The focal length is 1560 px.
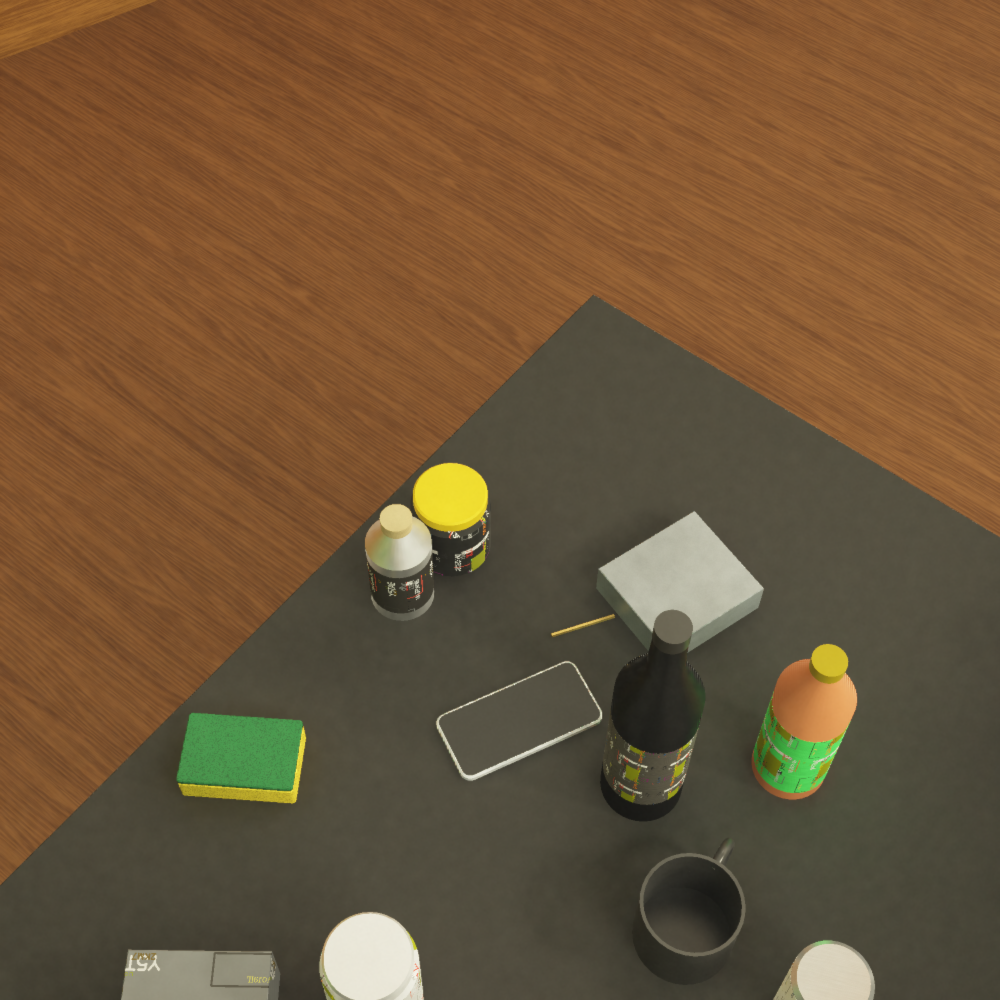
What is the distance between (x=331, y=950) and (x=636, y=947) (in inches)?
11.11

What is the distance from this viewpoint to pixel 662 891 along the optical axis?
4.559 feet

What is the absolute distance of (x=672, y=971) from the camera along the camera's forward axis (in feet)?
4.34

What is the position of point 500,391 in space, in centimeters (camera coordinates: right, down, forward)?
(0.1, -11.8, 169.9)

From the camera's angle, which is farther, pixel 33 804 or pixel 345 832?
pixel 33 804

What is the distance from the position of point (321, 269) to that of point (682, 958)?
189.7cm

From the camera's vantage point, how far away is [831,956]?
1.24m

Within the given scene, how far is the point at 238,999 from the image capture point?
4.187 ft

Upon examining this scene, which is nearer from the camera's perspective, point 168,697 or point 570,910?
point 570,910

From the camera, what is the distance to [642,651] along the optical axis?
1.53 m

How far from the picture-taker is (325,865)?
55.31 inches

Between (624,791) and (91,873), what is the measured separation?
1.583 ft

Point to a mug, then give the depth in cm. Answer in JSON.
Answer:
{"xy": [689, 916], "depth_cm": 137.7}

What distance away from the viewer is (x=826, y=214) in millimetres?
3021

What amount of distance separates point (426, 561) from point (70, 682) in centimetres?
117.6

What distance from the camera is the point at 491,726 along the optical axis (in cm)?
147.2

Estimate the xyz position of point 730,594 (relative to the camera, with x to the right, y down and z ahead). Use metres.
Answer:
(0.224, 0.092, 1.517)

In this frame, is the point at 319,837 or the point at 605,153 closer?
the point at 319,837
